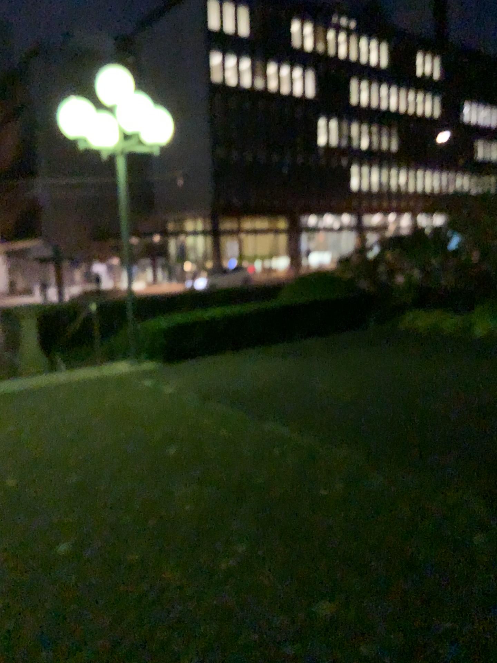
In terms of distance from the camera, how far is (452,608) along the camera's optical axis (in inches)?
95.4

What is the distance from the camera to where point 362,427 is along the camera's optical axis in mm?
4898

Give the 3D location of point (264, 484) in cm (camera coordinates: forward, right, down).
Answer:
(380, 11, 108)

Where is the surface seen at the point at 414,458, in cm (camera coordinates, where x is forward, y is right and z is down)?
(414, 123, 99)

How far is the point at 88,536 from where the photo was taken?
3195mm

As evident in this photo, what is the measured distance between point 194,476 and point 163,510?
1.79 feet

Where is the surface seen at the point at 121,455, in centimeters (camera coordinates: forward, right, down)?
(449, -100, 105)

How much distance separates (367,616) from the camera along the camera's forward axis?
7.82 ft

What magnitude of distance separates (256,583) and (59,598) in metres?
0.92

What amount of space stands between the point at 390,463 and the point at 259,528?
133cm

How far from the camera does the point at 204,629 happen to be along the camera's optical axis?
7.73 ft

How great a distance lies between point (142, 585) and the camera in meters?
2.69

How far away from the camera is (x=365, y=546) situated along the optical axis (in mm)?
2936

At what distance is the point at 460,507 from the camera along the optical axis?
325cm

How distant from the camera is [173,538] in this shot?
3102mm
